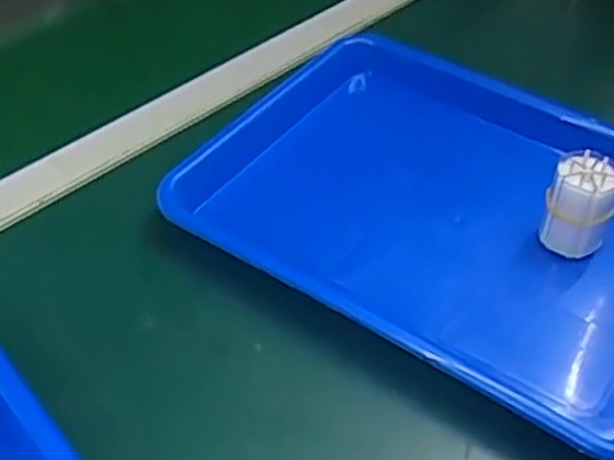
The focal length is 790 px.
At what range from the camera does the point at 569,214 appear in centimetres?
47.0

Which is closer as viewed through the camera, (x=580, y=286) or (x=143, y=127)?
(x=580, y=286)

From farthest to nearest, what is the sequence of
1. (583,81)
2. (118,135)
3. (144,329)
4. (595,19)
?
(583,81) > (595,19) > (118,135) > (144,329)

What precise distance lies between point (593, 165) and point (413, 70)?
0.185 m

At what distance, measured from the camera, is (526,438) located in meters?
0.415

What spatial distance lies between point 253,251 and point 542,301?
0.180m

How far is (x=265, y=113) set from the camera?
0.615 meters

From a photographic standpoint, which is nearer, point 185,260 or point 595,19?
point 185,260

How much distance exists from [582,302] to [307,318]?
0.168 meters

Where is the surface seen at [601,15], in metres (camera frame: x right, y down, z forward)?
(0.271, -0.197, 0.711)

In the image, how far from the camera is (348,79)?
0.626 m

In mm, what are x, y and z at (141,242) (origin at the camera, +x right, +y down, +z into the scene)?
(-110, 8, 529)

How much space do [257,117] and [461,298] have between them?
0.220 metres

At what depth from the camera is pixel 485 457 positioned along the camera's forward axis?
42.3 centimetres

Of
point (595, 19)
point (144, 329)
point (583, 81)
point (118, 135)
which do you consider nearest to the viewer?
point (144, 329)

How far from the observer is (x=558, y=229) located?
47.8cm

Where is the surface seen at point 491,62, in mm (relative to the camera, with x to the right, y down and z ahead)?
(204, -185, 858)

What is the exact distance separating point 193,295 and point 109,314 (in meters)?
0.053

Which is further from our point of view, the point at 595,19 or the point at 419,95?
the point at 595,19

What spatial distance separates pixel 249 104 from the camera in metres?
0.645

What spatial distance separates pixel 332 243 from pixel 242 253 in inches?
3.37

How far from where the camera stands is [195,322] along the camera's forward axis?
0.472 m

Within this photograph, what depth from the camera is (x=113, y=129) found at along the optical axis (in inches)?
22.72
